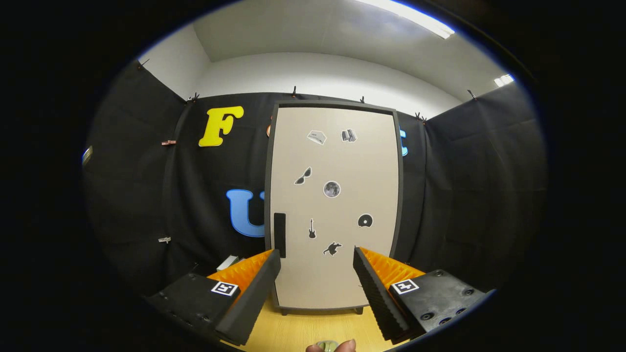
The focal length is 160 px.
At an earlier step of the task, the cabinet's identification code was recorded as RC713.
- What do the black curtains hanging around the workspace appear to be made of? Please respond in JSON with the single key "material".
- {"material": "fabric"}
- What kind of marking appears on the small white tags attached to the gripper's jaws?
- The tags bear black-and-white square patterns resembling fiducial markers.
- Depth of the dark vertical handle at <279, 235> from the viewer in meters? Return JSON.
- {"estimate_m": 0.387}
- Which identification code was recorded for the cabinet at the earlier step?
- The code was RC713.
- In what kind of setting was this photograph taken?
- The photograph was taken indoors, in an area enclosed by black curtains beneath a ceiling with bright lights.
